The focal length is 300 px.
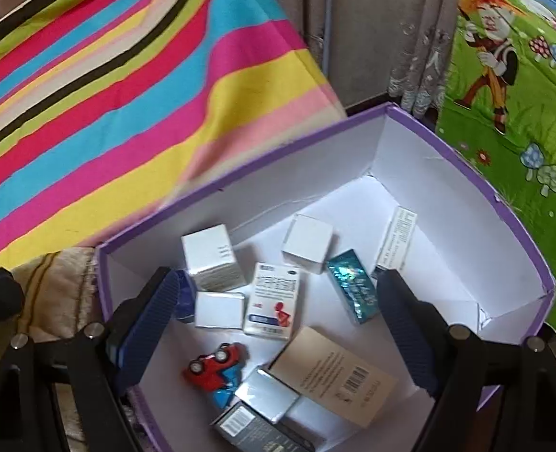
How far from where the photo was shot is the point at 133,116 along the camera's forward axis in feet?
0.89

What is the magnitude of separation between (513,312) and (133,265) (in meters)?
0.36

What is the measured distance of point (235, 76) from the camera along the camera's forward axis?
0.716ft

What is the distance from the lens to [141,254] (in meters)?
0.23

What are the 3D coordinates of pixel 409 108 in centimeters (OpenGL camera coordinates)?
(49.9, 43.0, -96.3)

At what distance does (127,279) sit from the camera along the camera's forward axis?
8.97 inches

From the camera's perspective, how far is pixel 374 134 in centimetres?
27.9

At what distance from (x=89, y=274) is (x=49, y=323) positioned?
59mm

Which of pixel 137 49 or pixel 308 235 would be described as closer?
pixel 308 235

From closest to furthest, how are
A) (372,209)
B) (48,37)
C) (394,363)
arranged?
(394,363), (372,209), (48,37)

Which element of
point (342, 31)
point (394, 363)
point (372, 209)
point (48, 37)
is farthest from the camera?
point (342, 31)

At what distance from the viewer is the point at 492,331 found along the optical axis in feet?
0.73

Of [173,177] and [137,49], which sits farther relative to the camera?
[137,49]

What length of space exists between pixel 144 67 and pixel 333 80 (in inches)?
26.19

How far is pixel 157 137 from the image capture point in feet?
0.82

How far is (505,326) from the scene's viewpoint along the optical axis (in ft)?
0.67

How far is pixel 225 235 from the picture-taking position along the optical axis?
246mm

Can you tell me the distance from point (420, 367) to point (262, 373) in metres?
0.18

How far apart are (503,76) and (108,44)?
0.66 m

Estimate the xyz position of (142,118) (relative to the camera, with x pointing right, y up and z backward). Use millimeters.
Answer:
(-140, 108, -266)

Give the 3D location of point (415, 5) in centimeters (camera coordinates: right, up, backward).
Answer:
(42.3, 65.0, -62.9)

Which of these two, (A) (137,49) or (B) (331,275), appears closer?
(B) (331,275)

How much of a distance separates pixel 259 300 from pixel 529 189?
471mm
